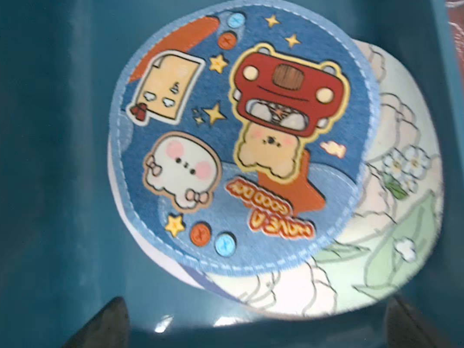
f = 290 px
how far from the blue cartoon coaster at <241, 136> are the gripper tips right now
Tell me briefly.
Looks like 0.110 metres.
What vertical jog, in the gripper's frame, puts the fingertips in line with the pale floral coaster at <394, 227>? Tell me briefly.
It's 0.033 metres down in the gripper's frame.
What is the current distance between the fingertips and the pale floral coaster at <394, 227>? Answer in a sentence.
The fingertips are 0.114 metres from the pale floral coaster at <394, 227>.
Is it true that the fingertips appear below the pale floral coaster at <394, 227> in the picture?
Yes.
